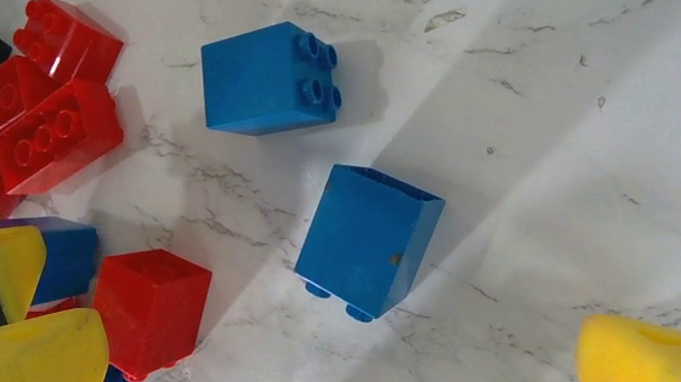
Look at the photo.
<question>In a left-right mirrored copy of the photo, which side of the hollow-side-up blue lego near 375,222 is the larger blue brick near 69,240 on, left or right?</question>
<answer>right</answer>
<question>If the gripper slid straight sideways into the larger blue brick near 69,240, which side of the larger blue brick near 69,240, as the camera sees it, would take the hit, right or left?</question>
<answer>right</answer>
